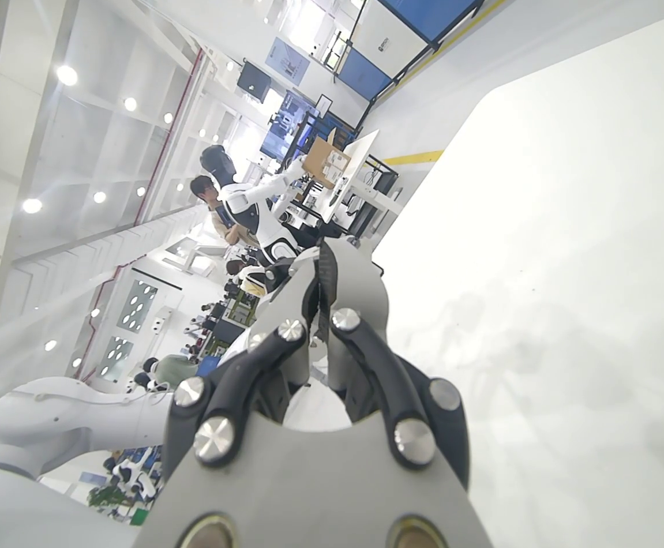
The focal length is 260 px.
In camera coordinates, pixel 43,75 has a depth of 251 centimeters.
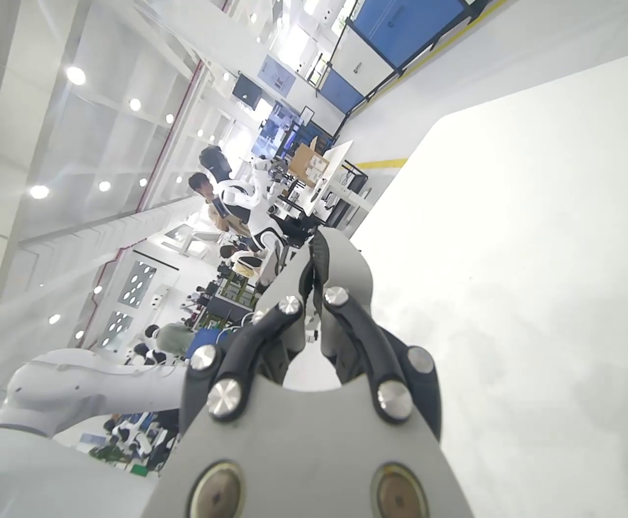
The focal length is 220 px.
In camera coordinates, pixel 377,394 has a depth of 6 centimeters.
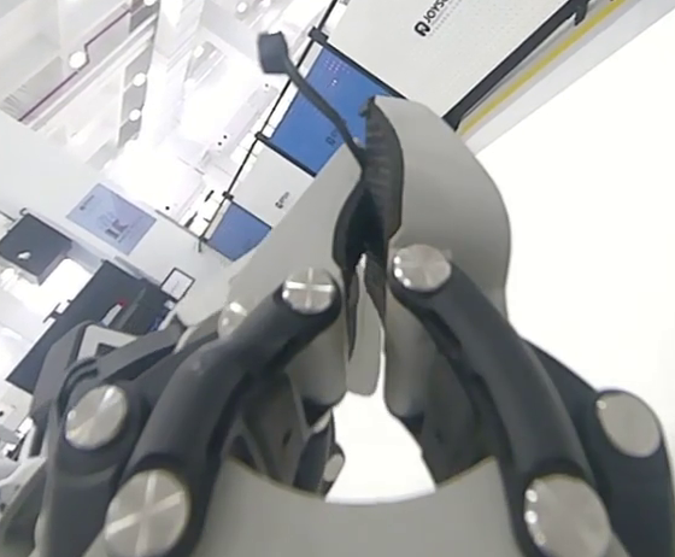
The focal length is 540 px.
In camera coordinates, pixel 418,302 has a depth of 8 centimeters.
